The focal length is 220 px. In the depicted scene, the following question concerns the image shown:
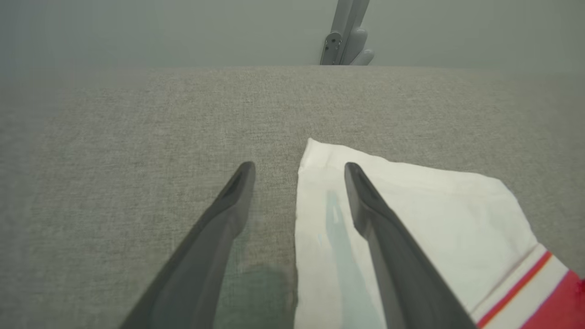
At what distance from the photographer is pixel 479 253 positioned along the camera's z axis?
11.9 cm

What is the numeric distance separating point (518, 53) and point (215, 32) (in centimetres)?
79.3

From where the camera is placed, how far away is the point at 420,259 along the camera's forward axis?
61mm

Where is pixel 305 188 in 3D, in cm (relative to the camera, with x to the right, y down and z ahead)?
(0.7, 1.9, 13.0)

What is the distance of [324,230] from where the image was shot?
11.8cm

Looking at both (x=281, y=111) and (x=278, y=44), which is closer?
(x=281, y=111)

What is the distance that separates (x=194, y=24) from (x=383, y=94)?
0.386 metres

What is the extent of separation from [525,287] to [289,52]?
0.496 m

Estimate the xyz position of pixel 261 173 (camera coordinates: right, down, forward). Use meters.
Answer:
(-0.019, 0.010, 0.133)

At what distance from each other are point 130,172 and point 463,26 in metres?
0.685

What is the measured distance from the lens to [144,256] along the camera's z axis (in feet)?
0.339

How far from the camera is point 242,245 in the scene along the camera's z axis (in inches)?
4.35

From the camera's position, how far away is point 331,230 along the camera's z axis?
11.8 centimetres

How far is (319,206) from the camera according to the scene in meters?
0.125

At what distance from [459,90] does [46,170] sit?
1.063 feet

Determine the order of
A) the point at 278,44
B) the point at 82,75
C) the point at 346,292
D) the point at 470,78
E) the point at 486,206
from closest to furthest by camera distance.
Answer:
the point at 346,292, the point at 486,206, the point at 82,75, the point at 470,78, the point at 278,44

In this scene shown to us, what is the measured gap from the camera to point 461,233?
124 millimetres

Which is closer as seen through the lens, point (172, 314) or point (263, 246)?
point (172, 314)

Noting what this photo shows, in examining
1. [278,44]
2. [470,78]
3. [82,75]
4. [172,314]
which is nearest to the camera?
[172,314]

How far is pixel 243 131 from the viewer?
0.150m

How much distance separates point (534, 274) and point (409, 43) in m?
0.547

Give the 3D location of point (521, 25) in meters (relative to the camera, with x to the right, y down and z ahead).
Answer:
(0.554, -0.317, 0.509)

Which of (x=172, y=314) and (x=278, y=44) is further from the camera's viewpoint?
(x=278, y=44)
